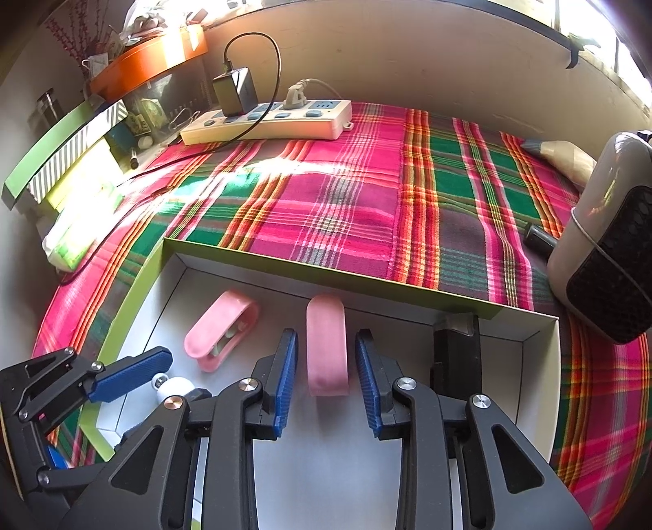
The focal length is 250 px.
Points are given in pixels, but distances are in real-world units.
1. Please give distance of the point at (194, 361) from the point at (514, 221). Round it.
approximately 26 cm
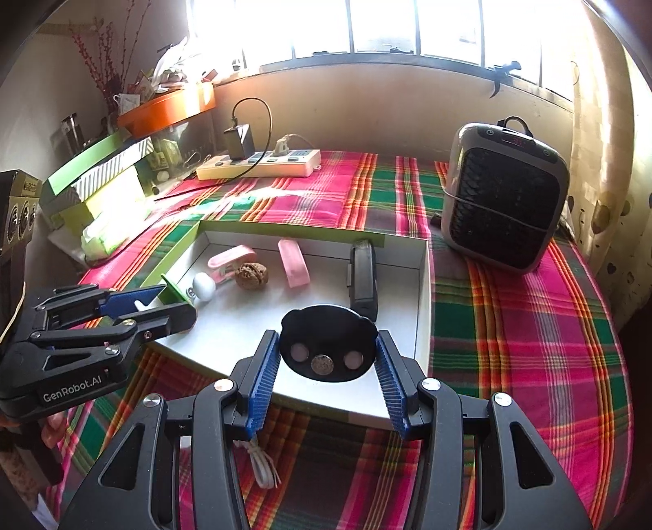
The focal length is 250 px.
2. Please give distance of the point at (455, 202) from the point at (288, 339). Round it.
approximately 19 cm
